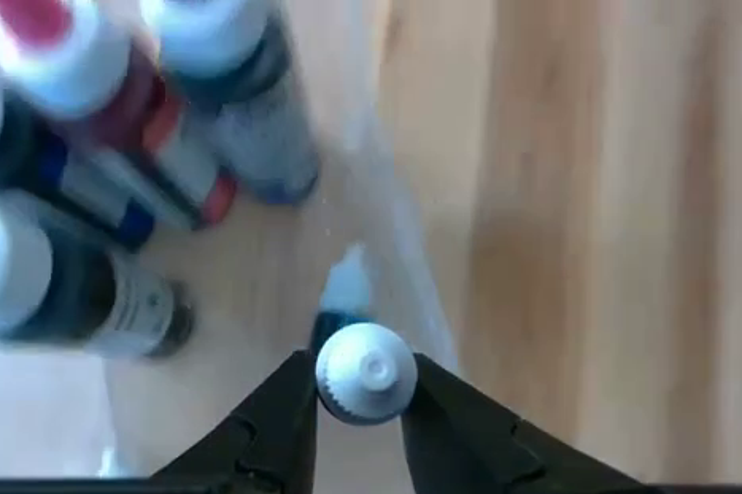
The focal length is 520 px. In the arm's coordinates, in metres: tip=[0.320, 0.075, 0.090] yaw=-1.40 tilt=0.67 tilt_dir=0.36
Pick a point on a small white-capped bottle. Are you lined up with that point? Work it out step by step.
Small white-capped bottle: pixel (364, 374)
Where the gripper would land if it went straight down: (368, 381)
Offset right in the image ≈ 0.001 m
Offset up in the image ≈ -0.002 m
Image right, in the arm's axes = (cos(yaw), sin(yaw)) = (cos(-1.40), sin(-1.40)) = (0.170, -0.985)
Image up, in the arm's axes = (-sin(yaw), cos(yaw)) = (0.985, 0.170)
Move = offset right × image right + offset up × image up = 0.001 × (0.170, -0.985) + (-0.002) × (0.985, 0.170) = (-0.002, -0.001) m
New position = tip + move = (0.320, 0.075) + (-0.002, -0.001) = (0.318, 0.074) m
Length of the move = √((-0.002)² + (-0.001)²) = 0.002 m
Lined up (within 0.02 m)? 0.002 < 0.02, so yes
